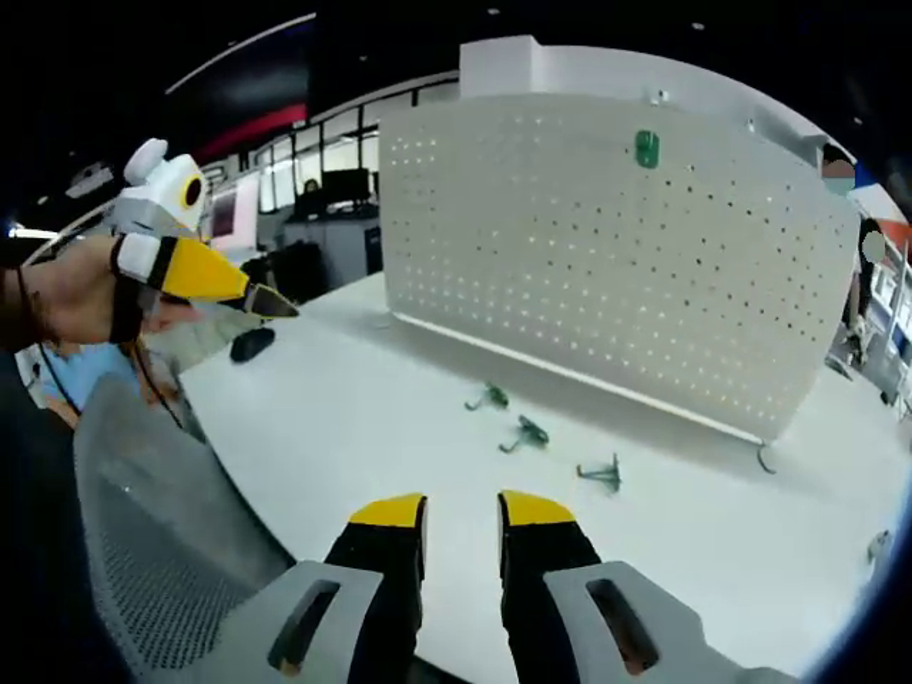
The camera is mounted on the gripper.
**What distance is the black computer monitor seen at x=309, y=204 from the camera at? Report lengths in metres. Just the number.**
2.41

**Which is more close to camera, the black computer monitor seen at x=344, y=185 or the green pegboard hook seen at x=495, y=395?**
green pegboard hook

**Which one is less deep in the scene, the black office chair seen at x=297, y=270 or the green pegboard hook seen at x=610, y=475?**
green pegboard hook

